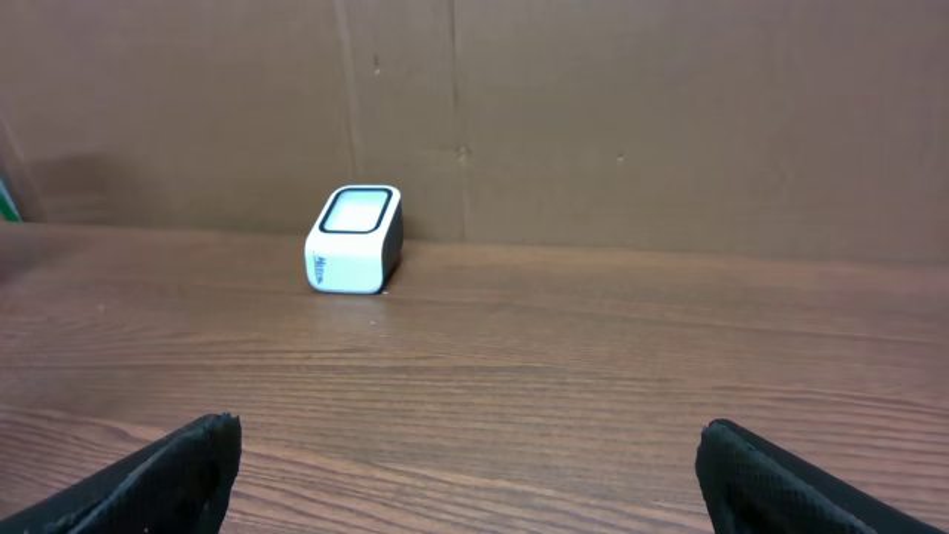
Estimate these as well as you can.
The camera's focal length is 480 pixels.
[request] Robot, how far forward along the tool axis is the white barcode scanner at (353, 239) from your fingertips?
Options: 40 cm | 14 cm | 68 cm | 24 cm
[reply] 40 cm
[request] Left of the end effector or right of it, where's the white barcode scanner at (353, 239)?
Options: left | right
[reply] left
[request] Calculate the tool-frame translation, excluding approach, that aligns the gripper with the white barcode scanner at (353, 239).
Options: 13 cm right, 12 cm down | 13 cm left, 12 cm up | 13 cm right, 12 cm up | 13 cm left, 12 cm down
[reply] 13 cm left, 12 cm down
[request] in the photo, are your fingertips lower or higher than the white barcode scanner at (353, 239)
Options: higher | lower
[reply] lower
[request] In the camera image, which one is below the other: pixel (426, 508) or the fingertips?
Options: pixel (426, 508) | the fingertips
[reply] pixel (426, 508)
